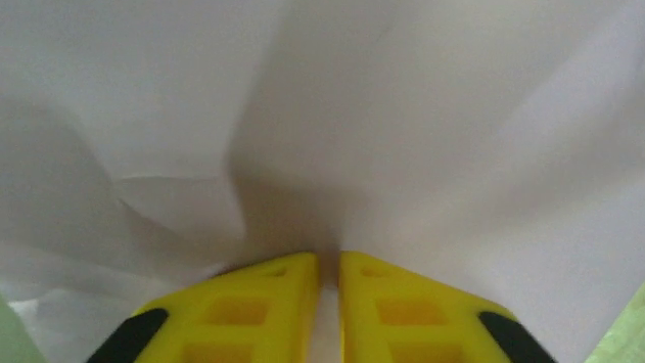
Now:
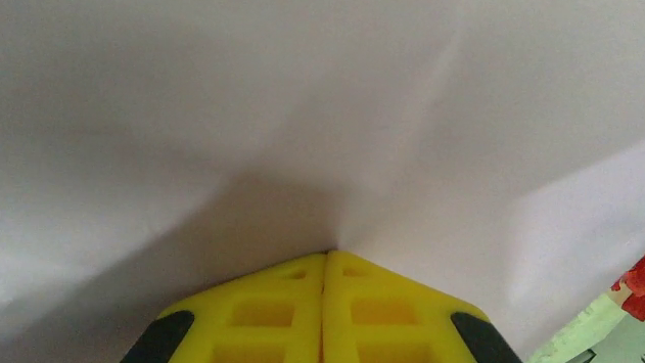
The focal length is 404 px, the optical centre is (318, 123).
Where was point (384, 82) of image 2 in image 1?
[479, 131]
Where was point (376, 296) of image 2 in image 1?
moved
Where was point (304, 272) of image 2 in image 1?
on the gripper
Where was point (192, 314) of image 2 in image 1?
on the gripper
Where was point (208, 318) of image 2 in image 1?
on the gripper
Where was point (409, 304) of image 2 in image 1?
on the gripper
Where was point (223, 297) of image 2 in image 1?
on the gripper
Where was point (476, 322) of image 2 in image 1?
on the gripper
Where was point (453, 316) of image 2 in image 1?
on the gripper
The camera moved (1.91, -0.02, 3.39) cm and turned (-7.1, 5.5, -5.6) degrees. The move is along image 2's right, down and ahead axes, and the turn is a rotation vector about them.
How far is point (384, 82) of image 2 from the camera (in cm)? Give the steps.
In image 1: (479, 131)
Lens distortion: small
With the camera's turn undone = (479, 131) rotated by (7.1, -5.5, 5.6) degrees = (437, 95)
Disparity in x = 437 - 384 = 53 px
Pixels from centre = 437 - 318 = 119 px
Depth = (focal length · move right - pixels from centre · move ahead) / disparity = (404 · 1.91 - 119 · 3.39) / 53 = (771.64 - 403.41) / 53 = 368.23 / 53 = 6.9 cm
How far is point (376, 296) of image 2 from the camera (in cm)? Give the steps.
In image 1: it moved, so can't triangulate
Estimated depth ≈ 7.2 cm
